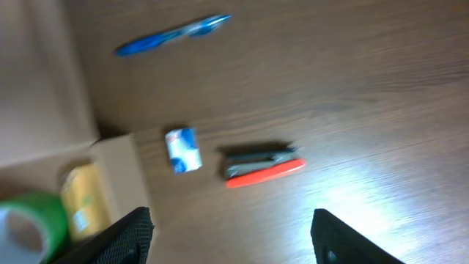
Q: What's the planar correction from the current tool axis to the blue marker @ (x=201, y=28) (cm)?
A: In the tool frame, pointing the fingers straight at the blue marker @ (x=201, y=28) calls for a shift of 4.1 centimetres left and 6.5 centimetres up.
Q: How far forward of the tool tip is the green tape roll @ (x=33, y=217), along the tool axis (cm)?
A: Estimated 11.8 centimetres.
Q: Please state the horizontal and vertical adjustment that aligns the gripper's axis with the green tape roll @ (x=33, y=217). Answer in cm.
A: It's 21.4 centimetres left and 11.8 centimetres down in the gripper's frame.
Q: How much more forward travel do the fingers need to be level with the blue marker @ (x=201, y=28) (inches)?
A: That'd be 9.9 inches.
